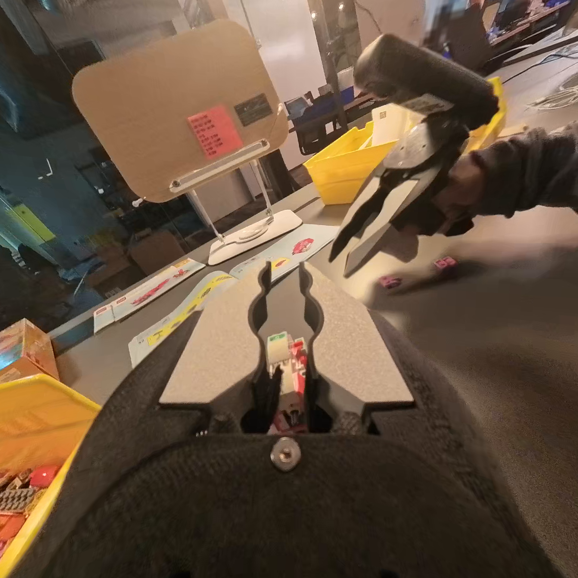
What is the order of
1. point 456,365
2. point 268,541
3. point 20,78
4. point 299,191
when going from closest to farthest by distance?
point 268,541
point 456,365
point 299,191
point 20,78

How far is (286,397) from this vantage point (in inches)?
6.18

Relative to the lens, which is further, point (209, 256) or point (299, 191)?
point (299, 191)

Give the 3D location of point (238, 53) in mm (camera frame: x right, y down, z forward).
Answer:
(-96, -452, 466)

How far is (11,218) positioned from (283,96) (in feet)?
15.830

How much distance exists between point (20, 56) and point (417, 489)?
5.055 meters

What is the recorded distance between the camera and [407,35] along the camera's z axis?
435.9cm

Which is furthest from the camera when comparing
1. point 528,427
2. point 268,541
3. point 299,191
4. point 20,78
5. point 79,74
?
point 20,78

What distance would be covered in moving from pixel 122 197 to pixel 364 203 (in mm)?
4847

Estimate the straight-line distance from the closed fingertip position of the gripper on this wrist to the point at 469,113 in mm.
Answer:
207

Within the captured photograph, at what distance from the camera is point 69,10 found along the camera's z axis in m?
2.287

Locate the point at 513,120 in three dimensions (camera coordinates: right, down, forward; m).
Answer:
(0.489, -0.366, 0.527)

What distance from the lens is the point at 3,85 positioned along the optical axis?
3.044m

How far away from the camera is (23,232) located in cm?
363.2

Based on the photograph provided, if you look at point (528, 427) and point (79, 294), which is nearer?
point (528, 427)

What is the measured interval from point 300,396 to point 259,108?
1.809 ft

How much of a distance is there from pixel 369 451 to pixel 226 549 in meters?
0.030

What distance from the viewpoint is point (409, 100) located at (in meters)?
0.205

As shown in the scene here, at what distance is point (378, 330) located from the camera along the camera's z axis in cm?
8.7

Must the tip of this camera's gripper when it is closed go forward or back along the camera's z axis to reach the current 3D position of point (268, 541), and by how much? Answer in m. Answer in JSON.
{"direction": "back", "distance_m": 0.113}

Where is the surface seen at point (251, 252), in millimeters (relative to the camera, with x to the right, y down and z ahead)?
(-78, -75, 503)

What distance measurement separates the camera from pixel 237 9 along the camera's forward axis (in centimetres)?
387.7

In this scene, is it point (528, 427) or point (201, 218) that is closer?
point (528, 427)

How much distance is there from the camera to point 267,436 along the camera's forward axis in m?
0.053

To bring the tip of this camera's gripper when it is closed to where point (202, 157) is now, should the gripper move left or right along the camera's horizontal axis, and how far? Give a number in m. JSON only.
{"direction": "left", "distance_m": 0.169}

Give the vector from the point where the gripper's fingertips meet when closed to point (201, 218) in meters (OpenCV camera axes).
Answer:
(-1.455, -1.155, 3.867)

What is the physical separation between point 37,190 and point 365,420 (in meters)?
5.347
